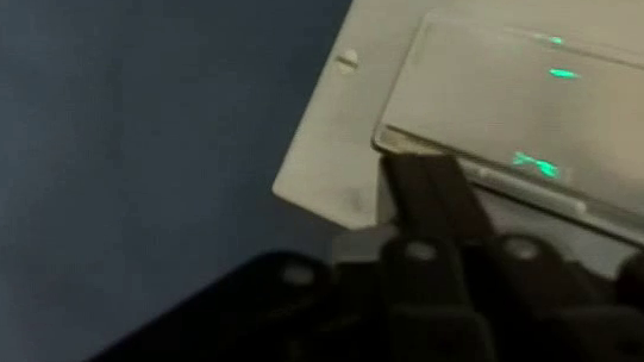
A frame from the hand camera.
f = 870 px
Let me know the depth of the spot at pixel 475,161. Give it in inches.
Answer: 6.9 in.
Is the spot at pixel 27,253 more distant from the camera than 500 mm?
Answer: No.
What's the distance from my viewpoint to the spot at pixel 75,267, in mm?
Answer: 253 mm.
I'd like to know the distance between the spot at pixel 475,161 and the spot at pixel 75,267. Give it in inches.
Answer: 5.2 in.
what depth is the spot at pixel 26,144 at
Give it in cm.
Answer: 27.9 cm.
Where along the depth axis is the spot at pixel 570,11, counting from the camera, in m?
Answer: 0.173 m.
